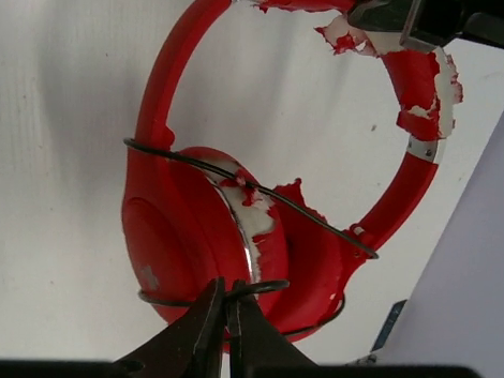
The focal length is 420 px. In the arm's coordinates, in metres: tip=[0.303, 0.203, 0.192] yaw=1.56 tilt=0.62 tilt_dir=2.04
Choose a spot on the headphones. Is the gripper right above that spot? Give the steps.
Headphones: pixel (201, 223)
Going straight down, the gripper lands at: (196, 248)
Gap right in the image ≈ 0.006 m
Gap up in the image ≈ 0.007 m
Image right, in the arm's axes = (cos(yaw), sin(yaw)) = (cos(1.56), sin(1.56)) = (0.011, 1.000)
Image up, in the arm's axes = (-sin(yaw), cos(yaw)) = (-1.000, 0.011)
Move = gap right × image right + gap up × image up = 0.006 × (0.011, 1.000) + 0.007 × (-1.000, 0.011) = (-0.007, 0.006) m
Goal = tip + move = (0.303, 0.203) + (-0.007, 0.006) = (0.296, 0.209) m
Distance to move = √((-0.007)² + 0.006²) = 0.009 m
Lined up (within 0.02 m)? 0.009 < 0.02, so yes
